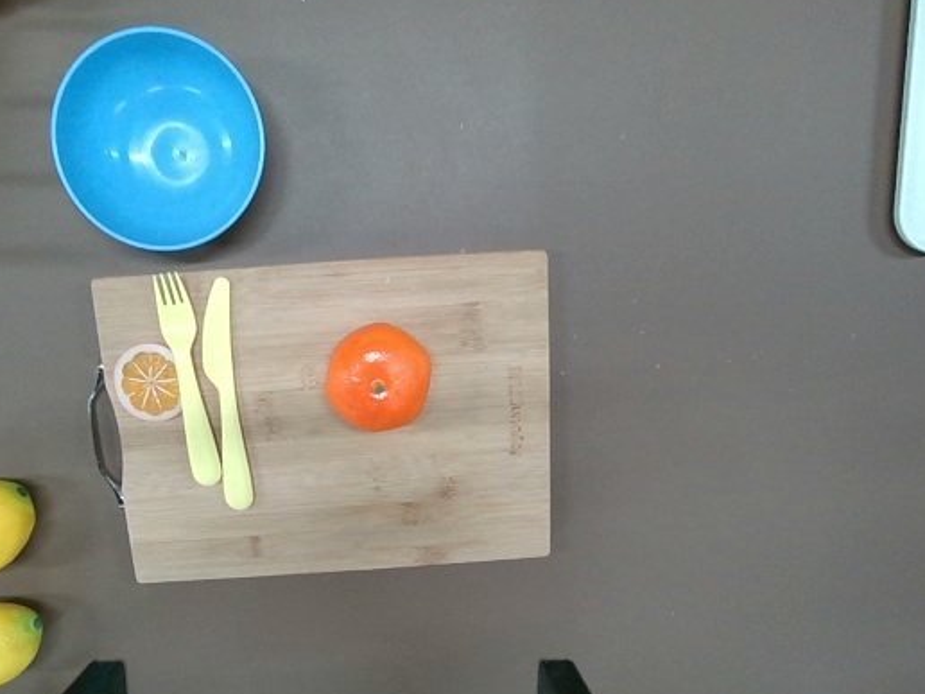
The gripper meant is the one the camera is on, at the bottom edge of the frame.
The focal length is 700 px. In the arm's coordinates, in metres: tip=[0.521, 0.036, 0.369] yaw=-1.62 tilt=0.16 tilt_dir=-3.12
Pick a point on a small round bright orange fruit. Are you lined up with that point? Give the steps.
Small round bright orange fruit: pixel (379, 377)
Where the gripper would land: (357, 391)
Error right in the image ≈ 0.015 m
Error up in the image ≈ 0.009 m
Image right, in the arm's axes = (cos(yaw), sin(yaw)) = (cos(-1.62), sin(-1.62)) = (-0.049, -0.999)
Image up, in the arm's axes = (-sin(yaw), cos(yaw)) = (0.999, -0.049)
Move = error right · image right + error up · image up = 0.015 · (-0.049, -0.999) + 0.009 · (0.999, -0.049) = (0.008, -0.015) m
New position = tip + move = (0.521, 0.036) + (0.008, -0.015) = (0.529, 0.021) m
Distance to move = √(0.008² + (-0.015)²) = 0.017 m
Lined up (within 0.02 m)? 0.017 < 0.02, so yes
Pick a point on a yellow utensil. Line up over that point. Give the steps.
Yellow utensil: pixel (176, 311)
Where the gripper would land: (357, 391)
Error right in the image ≈ -0.130 m
Error up in the image ≈ 0.051 m
Image right, in the arm's axes = (cos(yaw), sin(yaw)) = (cos(-1.62), sin(-1.62)) = (-0.049, -0.999)
Image up, in the arm's axes = (-sin(yaw), cos(yaw)) = (0.999, -0.049)
Move = error right · image right + error up · image up = -0.130 · (-0.049, -0.999) + 0.051 · (0.999, -0.049) = (0.057, 0.127) m
New position = tip + move = (0.521, 0.036) + (0.057, 0.127) = (0.578, 0.163) m
Distance to move = √(0.057² + 0.127²) = 0.139 m
Lined up before the move (within 0.02 m)? 0.139 ≥ 0.02, so no
